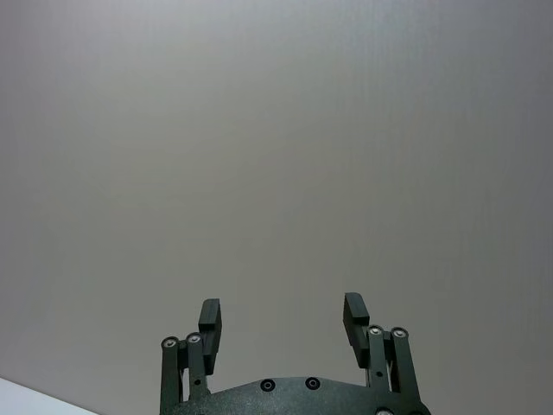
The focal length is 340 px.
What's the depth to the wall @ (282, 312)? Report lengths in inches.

14.9 in.

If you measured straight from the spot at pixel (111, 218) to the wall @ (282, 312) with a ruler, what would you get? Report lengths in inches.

11.5 in.

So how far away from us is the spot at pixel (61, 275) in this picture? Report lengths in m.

0.533 m.

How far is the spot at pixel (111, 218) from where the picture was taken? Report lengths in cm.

49.7 cm.

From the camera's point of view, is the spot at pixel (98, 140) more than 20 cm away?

Yes.

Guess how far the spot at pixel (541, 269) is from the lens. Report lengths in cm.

28.4 cm.

